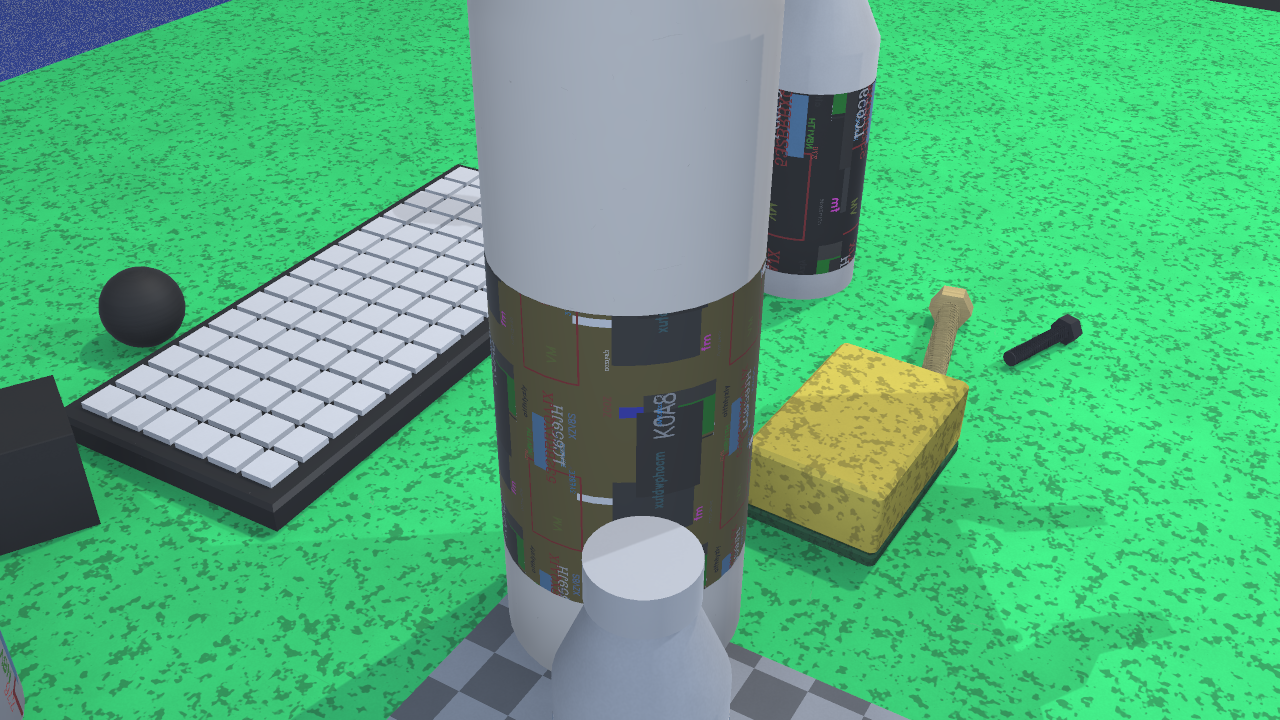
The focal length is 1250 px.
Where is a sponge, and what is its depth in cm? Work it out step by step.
Pixel: (855, 451)
Endpoints: (774, 415), (933, 481)
Size in pixels = sqrt((933 - 774)^2 + (481 - 415)^2) = 172 px
Real size: about 7.4 cm
Distance from the camera = focal length * real size / size in pixels = 1250 * 7.4 / 172 = 53.8 cm
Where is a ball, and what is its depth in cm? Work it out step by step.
Pixel: (141, 307)
Endpoints: (141, 266), (141, 347)
Size in pixels = 347 - 266 = 81 px
Real size: about 3.9 cm
Distance from the camera = focal length * real size / size in pixels = 1250 * 3.9 / 81 = 60.2 cm
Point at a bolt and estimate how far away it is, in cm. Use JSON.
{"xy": [946, 326], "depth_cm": 61.7}
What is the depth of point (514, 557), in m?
0.436
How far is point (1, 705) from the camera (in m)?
0.408
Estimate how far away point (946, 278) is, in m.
0.685
